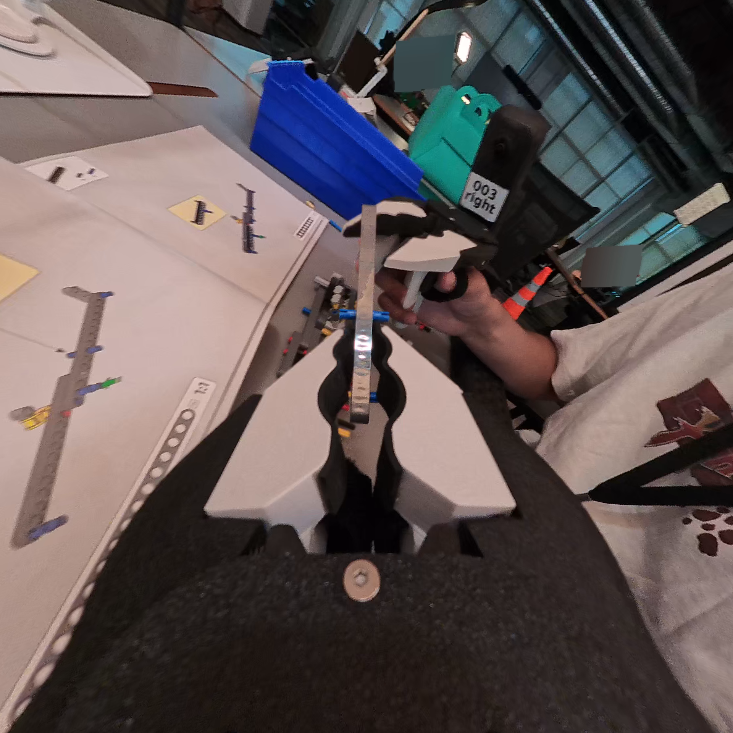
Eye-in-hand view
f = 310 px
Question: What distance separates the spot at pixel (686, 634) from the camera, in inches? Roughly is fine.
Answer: I'd estimate 9 inches.

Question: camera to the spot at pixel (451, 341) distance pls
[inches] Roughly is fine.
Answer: That's 19 inches.

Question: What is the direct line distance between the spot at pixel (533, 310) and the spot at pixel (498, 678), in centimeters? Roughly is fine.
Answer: They're about 510 centimeters apart.

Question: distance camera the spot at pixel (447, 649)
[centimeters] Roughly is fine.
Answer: That's 4 centimeters.

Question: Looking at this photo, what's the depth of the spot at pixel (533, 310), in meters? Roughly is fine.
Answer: About 4.46 meters.

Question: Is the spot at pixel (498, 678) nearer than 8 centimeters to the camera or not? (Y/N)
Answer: Y.

